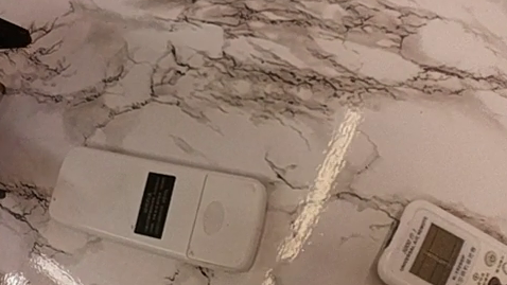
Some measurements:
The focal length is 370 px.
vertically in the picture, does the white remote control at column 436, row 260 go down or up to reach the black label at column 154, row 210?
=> up
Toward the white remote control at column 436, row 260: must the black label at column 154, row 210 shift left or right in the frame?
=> right
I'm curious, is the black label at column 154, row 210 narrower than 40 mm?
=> yes
